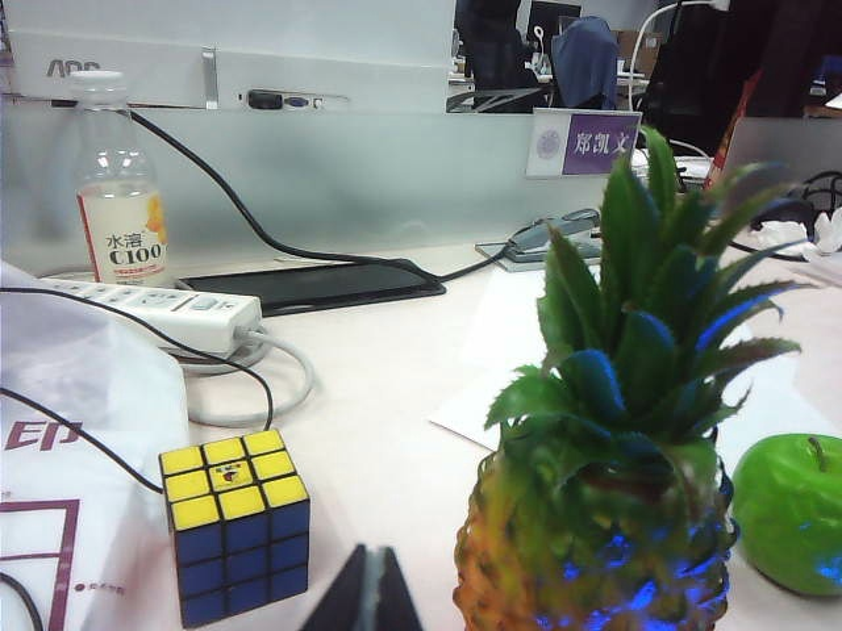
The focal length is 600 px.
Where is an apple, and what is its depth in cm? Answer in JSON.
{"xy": [787, 479], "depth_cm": 29.7}
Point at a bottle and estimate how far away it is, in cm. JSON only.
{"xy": [119, 196], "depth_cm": 49.9}
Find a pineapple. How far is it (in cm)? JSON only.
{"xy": [597, 529], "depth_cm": 19.3}
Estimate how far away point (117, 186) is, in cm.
49.8
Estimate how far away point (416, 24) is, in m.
0.79
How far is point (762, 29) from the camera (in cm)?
104.9
